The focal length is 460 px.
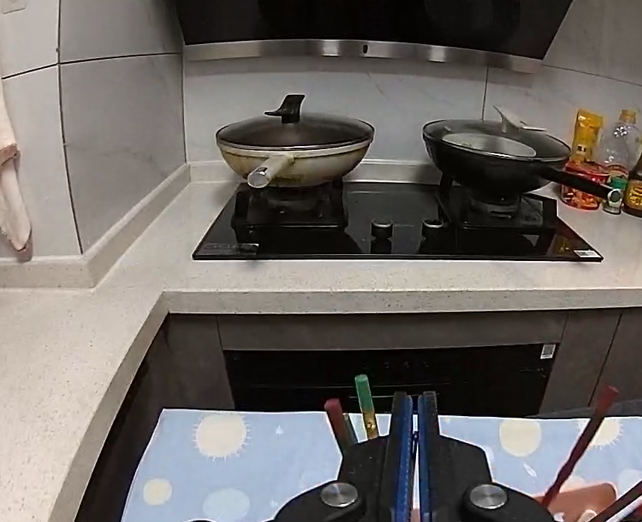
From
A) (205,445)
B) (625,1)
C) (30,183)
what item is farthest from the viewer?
(625,1)

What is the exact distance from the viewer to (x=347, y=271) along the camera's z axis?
0.728 meters

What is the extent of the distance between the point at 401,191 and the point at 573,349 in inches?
21.84

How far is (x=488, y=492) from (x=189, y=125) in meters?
1.224

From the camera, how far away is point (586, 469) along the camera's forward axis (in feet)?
1.343

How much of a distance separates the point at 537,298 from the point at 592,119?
0.705 meters

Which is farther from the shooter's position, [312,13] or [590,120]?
[590,120]

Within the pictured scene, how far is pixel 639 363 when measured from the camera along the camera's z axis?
749mm

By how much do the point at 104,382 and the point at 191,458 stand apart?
139 mm

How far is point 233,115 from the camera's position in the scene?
3.768ft

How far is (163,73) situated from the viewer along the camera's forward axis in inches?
38.24

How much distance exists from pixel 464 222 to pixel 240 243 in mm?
440

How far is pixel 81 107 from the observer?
0.636 metres

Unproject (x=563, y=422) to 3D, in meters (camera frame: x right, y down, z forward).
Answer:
(0.280, 0.192, 0.462)

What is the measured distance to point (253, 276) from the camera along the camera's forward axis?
2.362ft

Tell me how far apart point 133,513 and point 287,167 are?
60.0 centimetres

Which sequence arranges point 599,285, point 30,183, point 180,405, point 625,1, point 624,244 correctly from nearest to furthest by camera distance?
point 30,183 < point 599,285 < point 180,405 < point 624,244 < point 625,1

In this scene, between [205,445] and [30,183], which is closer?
[205,445]

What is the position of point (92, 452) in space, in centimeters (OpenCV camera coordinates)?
(-25.7, 19.6, 42.3)

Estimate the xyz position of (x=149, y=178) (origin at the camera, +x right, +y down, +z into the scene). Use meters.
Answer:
(-0.383, -0.180, 0.954)

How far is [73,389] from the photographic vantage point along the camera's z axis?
47.6cm

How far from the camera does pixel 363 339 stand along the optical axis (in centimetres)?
72.5

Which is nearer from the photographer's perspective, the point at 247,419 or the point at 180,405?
the point at 247,419
